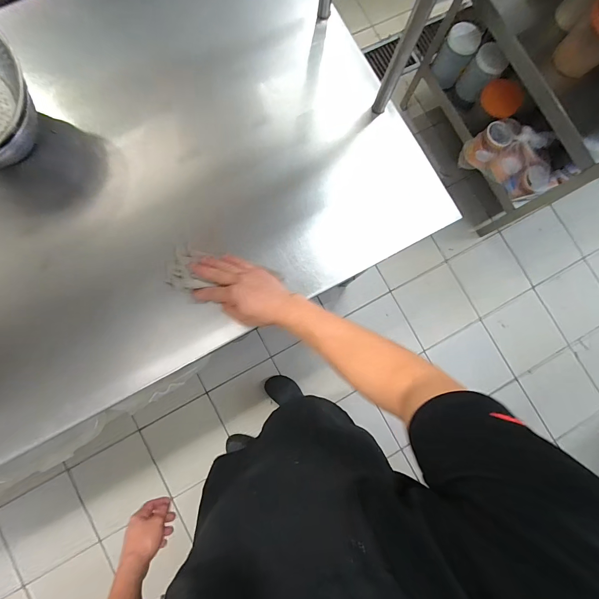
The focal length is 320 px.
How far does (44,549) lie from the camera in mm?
1242

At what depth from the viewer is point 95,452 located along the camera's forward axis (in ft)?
4.24

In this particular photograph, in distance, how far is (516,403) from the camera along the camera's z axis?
1.43m

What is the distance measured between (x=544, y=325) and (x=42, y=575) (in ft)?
7.79

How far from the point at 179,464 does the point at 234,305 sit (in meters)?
1.15

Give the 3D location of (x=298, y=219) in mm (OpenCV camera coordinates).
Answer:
(-1, -143, 568)

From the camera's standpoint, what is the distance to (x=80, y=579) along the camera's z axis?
1.23 meters

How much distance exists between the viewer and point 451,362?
1478mm

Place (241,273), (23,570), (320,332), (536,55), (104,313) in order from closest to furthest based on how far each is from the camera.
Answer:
(320,332) < (241,273) < (104,313) < (536,55) < (23,570)

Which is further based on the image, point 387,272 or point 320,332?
point 387,272

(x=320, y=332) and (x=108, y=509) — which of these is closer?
(x=320, y=332)

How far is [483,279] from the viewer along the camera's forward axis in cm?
147.6

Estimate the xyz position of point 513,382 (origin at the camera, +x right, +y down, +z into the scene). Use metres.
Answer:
(0.981, 0.382, 1.456)

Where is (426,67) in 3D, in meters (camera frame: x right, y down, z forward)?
(0.517, -0.945, 1.296)

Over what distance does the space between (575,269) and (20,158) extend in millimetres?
2047

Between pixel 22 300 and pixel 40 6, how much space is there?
1.723ft

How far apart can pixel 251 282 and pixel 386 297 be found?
1.08 m

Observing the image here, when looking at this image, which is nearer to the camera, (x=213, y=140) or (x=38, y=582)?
(x=213, y=140)

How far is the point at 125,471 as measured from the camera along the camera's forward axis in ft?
4.27

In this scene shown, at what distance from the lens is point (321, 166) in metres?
0.58

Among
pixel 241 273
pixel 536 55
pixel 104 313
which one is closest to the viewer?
pixel 241 273

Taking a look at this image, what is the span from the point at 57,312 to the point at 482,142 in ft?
4.47

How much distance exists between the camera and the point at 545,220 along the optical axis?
1533mm
